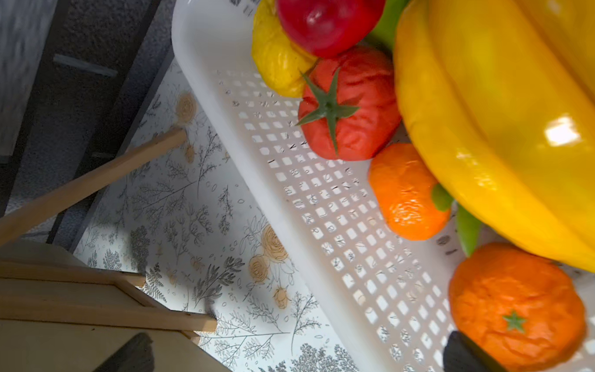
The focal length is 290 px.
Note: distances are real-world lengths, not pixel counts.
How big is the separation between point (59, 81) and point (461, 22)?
46.4 centimetres

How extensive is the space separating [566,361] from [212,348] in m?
0.35

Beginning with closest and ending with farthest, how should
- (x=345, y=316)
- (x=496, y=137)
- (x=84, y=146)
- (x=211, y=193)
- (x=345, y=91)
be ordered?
(x=496, y=137) < (x=345, y=316) < (x=345, y=91) < (x=211, y=193) < (x=84, y=146)

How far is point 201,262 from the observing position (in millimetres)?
378

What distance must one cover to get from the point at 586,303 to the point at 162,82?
47.1 cm

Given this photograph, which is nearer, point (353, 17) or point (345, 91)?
point (353, 17)

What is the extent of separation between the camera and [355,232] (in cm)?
19.7

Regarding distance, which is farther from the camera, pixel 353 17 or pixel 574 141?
pixel 353 17

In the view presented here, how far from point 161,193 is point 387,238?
330 millimetres

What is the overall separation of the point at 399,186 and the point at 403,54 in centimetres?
6.9

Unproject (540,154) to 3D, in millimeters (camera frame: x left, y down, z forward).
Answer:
(-93, -11, 112)

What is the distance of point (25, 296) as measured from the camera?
0.757 ft

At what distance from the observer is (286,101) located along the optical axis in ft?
0.77

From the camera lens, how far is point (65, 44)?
0.35m

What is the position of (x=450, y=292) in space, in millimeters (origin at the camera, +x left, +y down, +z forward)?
(-97, 63, 188)

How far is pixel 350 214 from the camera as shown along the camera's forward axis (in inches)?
8.11

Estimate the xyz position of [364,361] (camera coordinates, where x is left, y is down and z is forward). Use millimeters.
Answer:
(-33, 82, 149)

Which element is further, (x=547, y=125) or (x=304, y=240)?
(x=304, y=240)

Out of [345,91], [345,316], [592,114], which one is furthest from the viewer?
[345,91]

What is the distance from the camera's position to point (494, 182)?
140 millimetres

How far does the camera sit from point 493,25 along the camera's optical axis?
10.4 cm

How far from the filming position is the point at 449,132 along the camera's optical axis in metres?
0.14

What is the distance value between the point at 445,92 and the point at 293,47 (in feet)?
0.34
